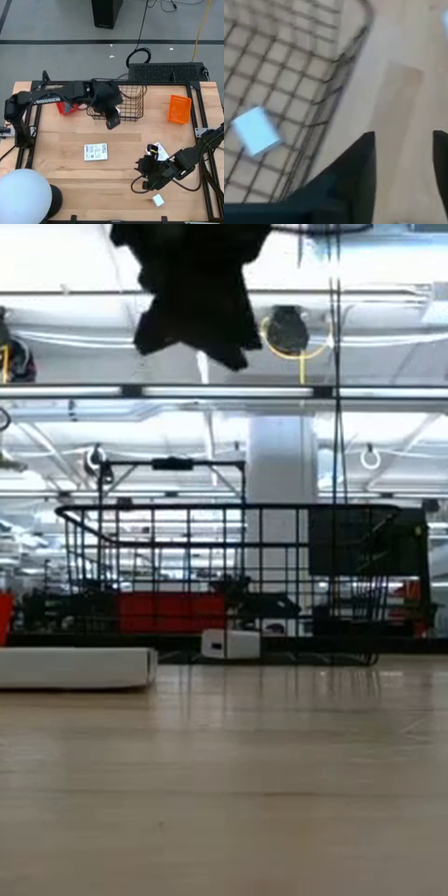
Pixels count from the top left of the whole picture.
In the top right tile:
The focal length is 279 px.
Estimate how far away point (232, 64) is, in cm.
31.9
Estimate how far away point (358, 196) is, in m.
0.066
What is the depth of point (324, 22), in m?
0.349
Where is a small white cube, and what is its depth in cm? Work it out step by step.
Pixel: (257, 130)
Edges: (245, 111), (267, 151)
Size in pixels = √((267 - 245)² + (151 - 111)²) = 46 px
Physical size ≈ 5.0 cm
Depth = focal length · physical size / size in pixels = 279 · 5.0 / 46 = 30.3 cm
